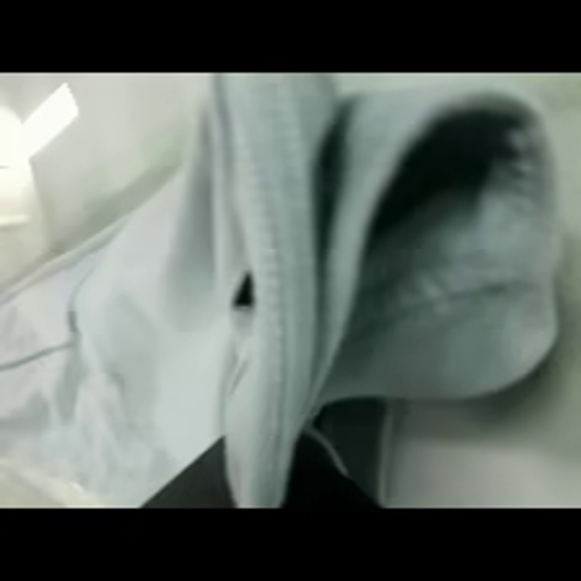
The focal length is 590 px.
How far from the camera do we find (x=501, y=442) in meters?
0.158

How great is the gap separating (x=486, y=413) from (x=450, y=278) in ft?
0.131

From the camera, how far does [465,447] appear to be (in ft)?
0.541

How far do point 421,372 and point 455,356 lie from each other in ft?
0.033

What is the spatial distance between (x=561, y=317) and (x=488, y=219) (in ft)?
0.093

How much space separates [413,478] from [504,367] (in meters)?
0.048

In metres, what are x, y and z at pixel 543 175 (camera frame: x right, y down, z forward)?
(0.064, -0.033, 0.132)

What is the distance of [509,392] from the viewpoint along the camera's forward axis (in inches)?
6.07

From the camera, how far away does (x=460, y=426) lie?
0.542 feet

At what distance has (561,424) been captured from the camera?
0.144 m

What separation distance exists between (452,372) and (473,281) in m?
0.024

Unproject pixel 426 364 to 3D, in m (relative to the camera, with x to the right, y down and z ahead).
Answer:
(0.045, 0.011, 0.155)

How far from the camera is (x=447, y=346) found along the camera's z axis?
0.151m

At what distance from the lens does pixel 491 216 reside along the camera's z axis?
13.9cm

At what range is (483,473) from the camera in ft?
0.532

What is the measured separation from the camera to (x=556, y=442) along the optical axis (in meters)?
0.146

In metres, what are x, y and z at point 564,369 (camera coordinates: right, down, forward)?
(0.073, 0.011, 0.140)
